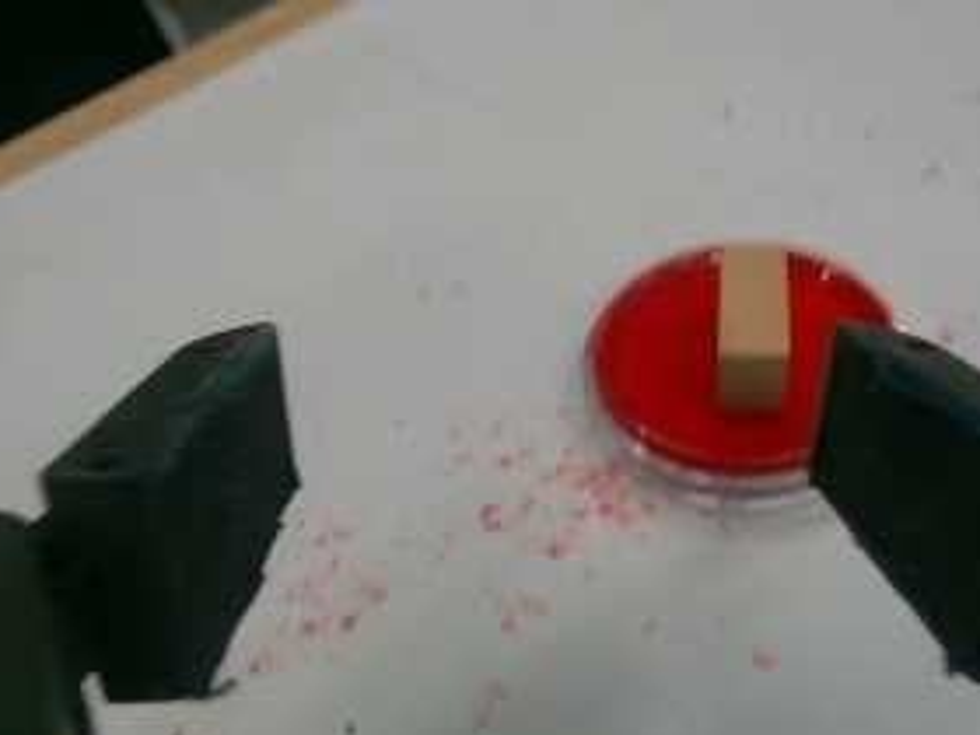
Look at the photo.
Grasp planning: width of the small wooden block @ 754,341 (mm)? 15 millimeters
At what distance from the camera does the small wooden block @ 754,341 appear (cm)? 16.9 centimeters
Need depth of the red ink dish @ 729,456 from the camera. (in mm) 172 millimeters
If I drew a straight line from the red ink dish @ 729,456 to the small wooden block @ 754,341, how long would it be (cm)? 2.6 centimeters
